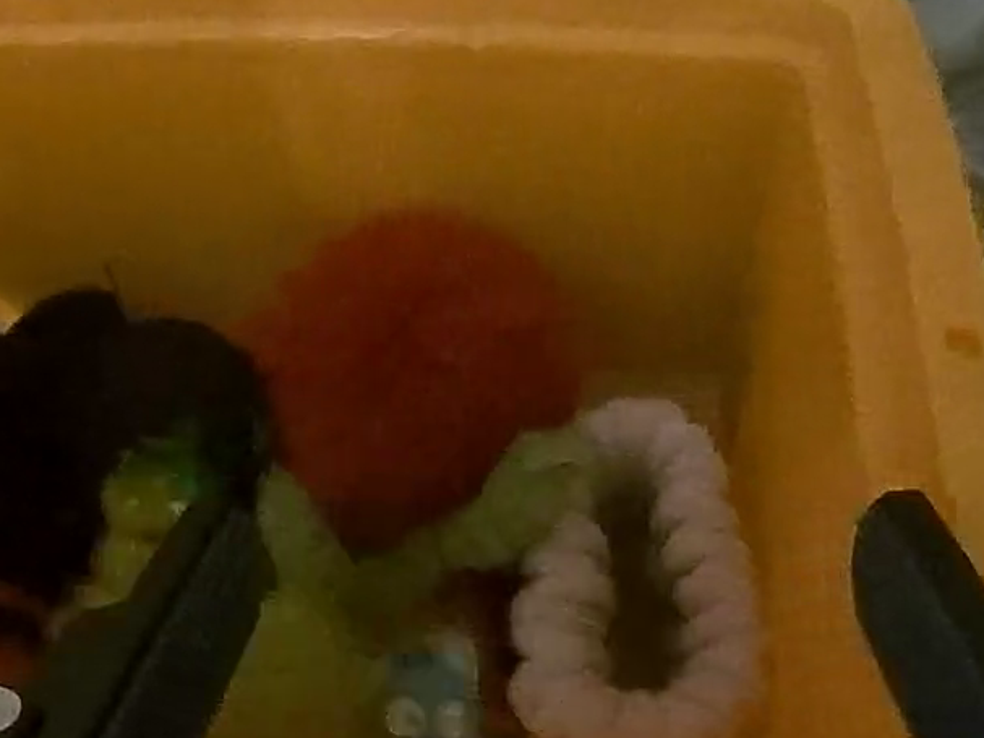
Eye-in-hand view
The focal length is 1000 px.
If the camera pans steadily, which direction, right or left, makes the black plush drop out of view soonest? right
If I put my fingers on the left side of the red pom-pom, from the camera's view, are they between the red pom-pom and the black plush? yes
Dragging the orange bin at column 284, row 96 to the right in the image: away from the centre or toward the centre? toward the centre
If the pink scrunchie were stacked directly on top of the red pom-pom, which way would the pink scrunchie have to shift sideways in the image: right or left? left
